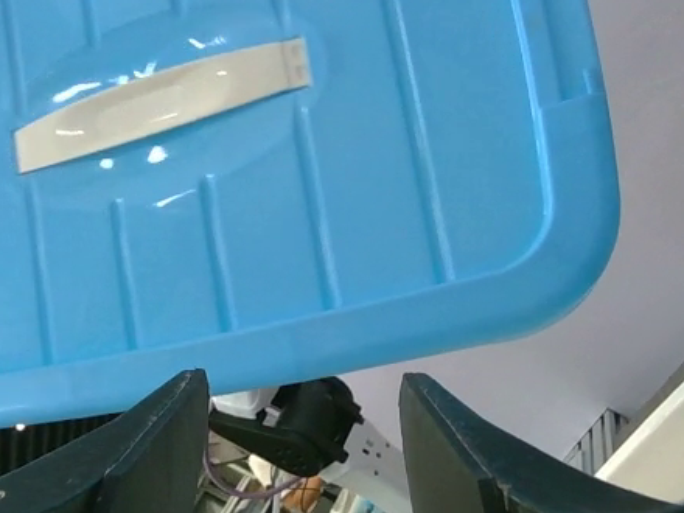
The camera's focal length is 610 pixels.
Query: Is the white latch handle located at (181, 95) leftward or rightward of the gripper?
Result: Pretty sure it's left.
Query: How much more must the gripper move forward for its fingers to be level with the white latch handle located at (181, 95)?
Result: Approx. 13.4 centimeters.
